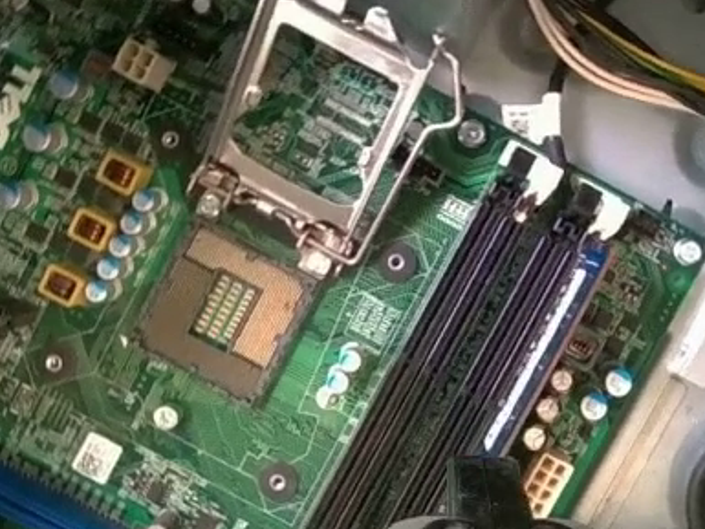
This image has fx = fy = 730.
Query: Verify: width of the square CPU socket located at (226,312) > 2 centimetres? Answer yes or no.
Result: yes
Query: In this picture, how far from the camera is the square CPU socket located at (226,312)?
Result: 21.3 centimetres
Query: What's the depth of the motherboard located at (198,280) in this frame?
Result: 21.1 centimetres
